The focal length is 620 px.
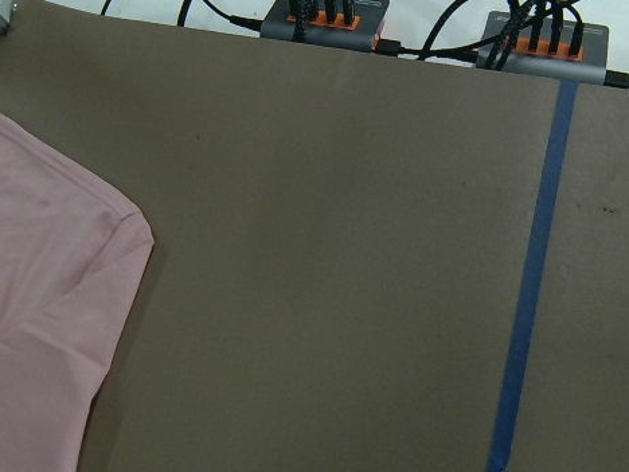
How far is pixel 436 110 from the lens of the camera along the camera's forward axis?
14.67 inches

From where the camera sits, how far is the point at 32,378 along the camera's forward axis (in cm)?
36.4

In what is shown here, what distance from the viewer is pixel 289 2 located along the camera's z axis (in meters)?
0.495

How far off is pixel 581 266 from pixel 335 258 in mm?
135

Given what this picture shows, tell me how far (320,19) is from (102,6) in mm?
223

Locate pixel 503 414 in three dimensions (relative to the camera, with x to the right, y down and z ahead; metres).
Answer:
(0.096, 0.091, 0.311)

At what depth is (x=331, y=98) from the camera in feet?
1.274

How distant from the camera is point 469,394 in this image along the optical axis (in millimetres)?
317

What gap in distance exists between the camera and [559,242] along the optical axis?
0.334 metres

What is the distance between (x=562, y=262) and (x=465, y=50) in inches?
8.08

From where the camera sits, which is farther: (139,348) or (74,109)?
(74,109)

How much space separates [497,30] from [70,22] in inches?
12.24

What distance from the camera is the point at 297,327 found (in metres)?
0.345

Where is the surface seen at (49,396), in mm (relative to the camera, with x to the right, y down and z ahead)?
(-147, 89, 359)

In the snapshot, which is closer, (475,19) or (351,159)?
(351,159)

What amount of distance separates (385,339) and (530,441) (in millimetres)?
89

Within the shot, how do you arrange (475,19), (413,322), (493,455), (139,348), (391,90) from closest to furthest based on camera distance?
(493,455)
(413,322)
(139,348)
(391,90)
(475,19)

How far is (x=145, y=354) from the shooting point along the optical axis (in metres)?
0.357

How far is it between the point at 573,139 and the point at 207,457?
0.883ft

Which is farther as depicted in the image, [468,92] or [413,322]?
[468,92]

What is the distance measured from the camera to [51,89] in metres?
0.428

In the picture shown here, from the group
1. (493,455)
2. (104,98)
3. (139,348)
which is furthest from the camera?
(104,98)

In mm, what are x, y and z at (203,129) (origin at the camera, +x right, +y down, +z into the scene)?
(-70, -67, 397)
